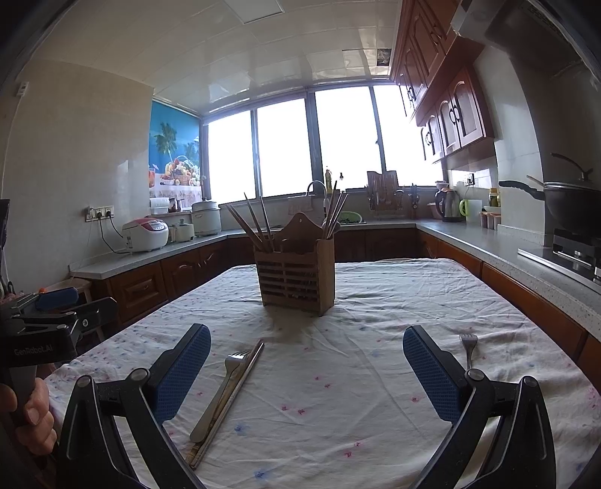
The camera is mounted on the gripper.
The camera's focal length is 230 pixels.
[request] I want to know how far the kettle at <449, 205> is from the camera.
[reply] ~4.5 ft
[request] Based on this photo, what's the distance between point <322, 160> and the metal fork at <220, 393>?
[reply] ~7.6 ft
[request] Guess how far the metal fork at <220, 393> is from the lens.
[reply] ~0.7 ft
[request] Guess how far point <158, 327> is from the lens.
[reply] ~1.3 ft
[request] Judging from the image, how far is the slatted wooden utensil holder at <296, 280> from the kettle at <449, 205>?
[reply] ~4.8 ft
[request] Would you say point <113, 278> lies more than 1 ft from where the camera is? Write 1 for yes and 0 for no.
[reply] 1
[request] Depth estimate for the slatted wooden utensil holder at <296, 280>, please.
[reply] ~1.4 ft
